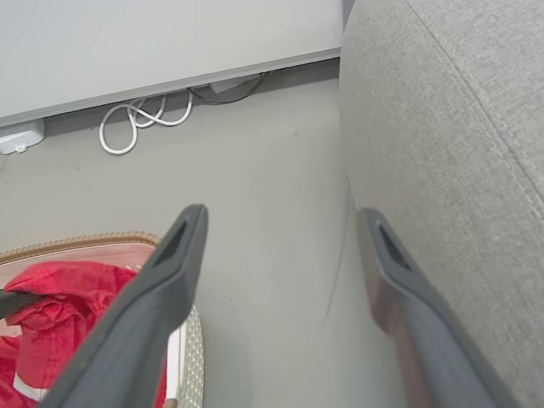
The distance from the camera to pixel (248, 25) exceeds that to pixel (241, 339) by 0.177 m.
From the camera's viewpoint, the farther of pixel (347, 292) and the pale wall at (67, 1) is the pale wall at (67, 1).
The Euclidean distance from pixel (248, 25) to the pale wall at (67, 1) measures 0.293 m.
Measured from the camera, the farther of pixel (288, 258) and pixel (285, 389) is pixel (288, 258).
